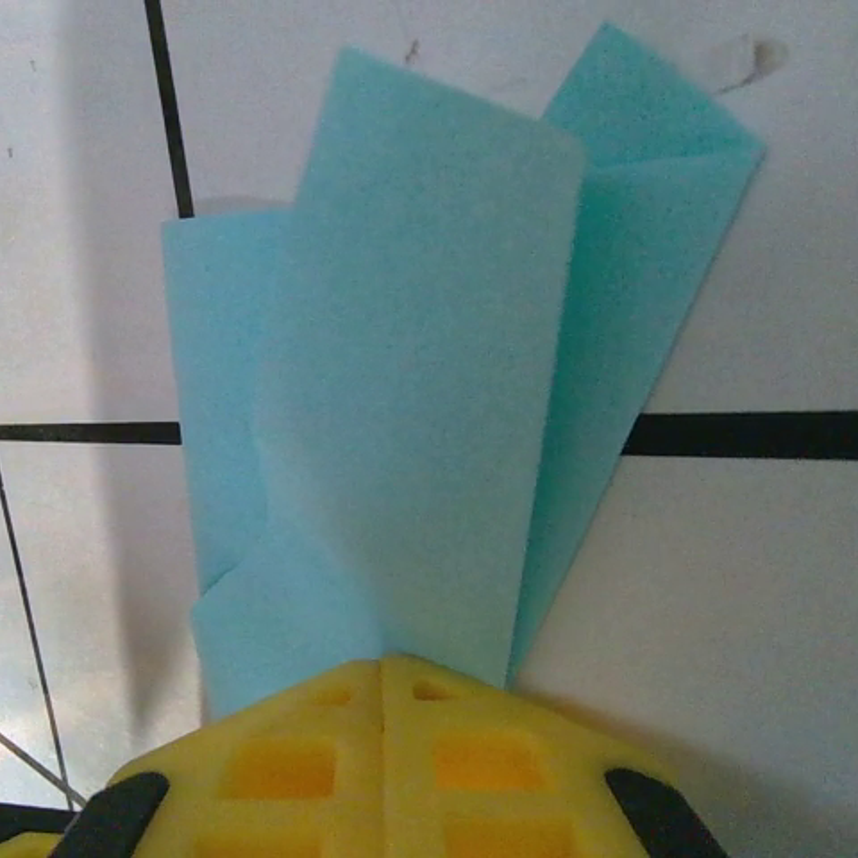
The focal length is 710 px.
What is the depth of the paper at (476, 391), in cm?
7.6
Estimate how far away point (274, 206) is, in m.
0.092
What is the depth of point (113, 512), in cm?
14.0
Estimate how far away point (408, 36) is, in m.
0.074
